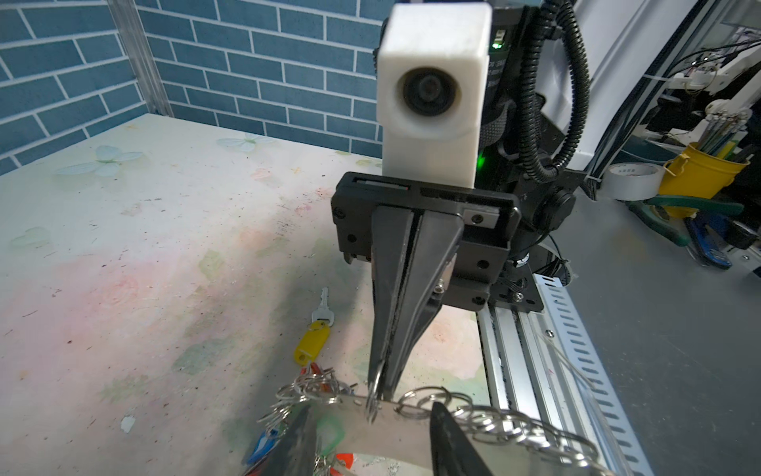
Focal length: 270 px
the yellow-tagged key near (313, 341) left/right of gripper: left
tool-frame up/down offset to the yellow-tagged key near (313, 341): 106 mm down
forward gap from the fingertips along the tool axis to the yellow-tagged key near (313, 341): 151 mm
